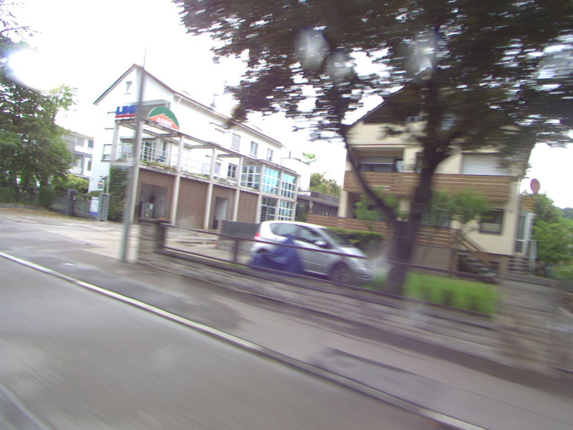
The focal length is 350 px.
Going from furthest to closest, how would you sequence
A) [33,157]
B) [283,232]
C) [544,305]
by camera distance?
[33,157], [283,232], [544,305]

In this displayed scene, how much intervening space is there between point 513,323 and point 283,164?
37254 mm

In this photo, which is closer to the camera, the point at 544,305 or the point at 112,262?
the point at 544,305

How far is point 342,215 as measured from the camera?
21170 mm

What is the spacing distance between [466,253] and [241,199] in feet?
64.1

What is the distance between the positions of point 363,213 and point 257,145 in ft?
77.9

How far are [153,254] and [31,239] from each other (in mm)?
5380

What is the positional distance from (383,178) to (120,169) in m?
16.4

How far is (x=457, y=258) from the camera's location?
1501cm

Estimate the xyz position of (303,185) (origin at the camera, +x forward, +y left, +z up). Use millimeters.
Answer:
(42858, -2007, 3475)

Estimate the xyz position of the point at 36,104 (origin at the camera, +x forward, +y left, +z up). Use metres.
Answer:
(22.06, 15.28, 6.47)

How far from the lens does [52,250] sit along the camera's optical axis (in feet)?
31.4

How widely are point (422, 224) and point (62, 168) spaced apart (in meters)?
24.7

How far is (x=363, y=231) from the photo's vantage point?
63.8ft

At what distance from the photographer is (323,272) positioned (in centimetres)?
1011

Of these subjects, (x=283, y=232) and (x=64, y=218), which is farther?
(x=64, y=218)

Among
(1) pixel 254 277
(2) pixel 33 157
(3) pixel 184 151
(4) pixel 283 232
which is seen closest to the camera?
(1) pixel 254 277

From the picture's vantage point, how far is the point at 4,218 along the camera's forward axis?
16.0m

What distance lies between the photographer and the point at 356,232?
18.1 m

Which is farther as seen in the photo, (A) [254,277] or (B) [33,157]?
(B) [33,157]

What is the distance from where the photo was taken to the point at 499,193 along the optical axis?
16520 millimetres

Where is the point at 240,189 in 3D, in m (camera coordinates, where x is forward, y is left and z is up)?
(31.09, 4.01, 2.16)

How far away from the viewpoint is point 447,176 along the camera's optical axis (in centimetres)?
1777
